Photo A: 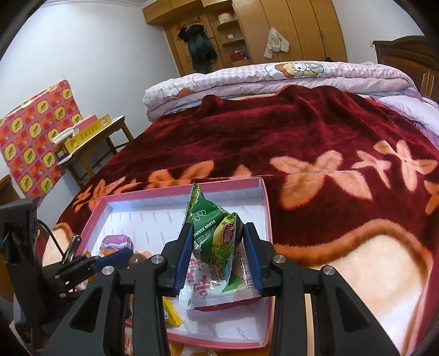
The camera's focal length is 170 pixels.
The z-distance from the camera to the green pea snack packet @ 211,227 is 114 mm.
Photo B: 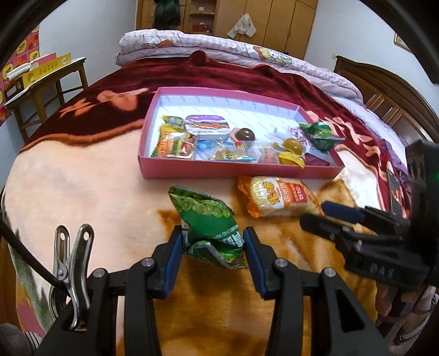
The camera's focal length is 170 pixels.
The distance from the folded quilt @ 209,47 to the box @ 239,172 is 985 mm.
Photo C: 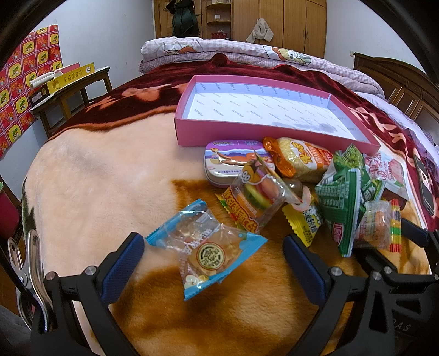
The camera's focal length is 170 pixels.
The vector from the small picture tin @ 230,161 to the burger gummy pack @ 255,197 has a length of 42 mm.
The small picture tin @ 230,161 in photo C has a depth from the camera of 134 mm.
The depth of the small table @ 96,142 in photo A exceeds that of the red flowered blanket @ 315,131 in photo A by 657 mm.
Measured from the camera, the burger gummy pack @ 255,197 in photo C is 105 mm away.
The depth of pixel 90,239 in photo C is 105 mm.
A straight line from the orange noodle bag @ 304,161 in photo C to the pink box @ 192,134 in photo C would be 107 mm long.
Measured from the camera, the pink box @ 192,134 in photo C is 159 mm away.
